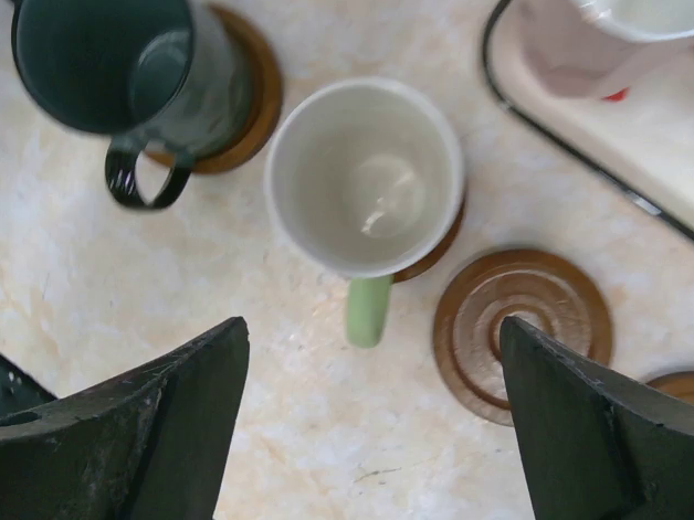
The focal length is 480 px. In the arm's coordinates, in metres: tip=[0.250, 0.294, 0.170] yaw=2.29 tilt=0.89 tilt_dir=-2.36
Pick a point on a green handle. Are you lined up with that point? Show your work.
Green handle: at (368, 290)
Spot straight below the gripper: (389, 305)
Error right in the image ≈ -0.008 m
Error up in the image ≈ 0.007 m
Image right, in the arm's axes = (cos(yaw), sin(yaw)) = (cos(2.29), sin(2.29)) = (-0.659, 0.752)
Image up, in the arm's axes = (-sin(yaw), cos(yaw)) = (-0.752, -0.659)
Move = error right × image right + error up × image up = -0.008 × (-0.659, 0.752) + 0.007 × (-0.752, -0.659) = (0.000, -0.011) m
Target = tip + move = (0.250, 0.294) + (0.000, -0.011) = (0.250, 0.283) m
Length of the move = √(0.000² + (-0.011)²) = 0.011 m
Lined up (within 0.02 m)? 0.011 < 0.02, so yes
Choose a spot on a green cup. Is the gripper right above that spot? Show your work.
Green cup: at (134, 70)
Spot straight below the gripper: (389, 305)
Error right in the image ≈ -0.162 m
Error up in the image ≈ 0.139 m
Image right, in the arm's axes = (cos(yaw), sin(yaw)) = (cos(2.29), sin(2.29)) = (-0.659, 0.752)
Image up, in the arm's axes = (-sin(yaw), cos(yaw)) = (-0.752, -0.659)
Move = error right × image right + error up × image up = -0.162 × (-0.659, 0.752) + 0.139 × (-0.752, -0.659) = (0.002, -0.213) m
Target = tip + move = (0.250, 0.294) + (0.002, -0.213) = (0.252, 0.081) m
Length of the move = √(0.002² + (-0.213)²) = 0.213 m
Lined up (within 0.02 m)? 0.213 ≥ 0.02, so no
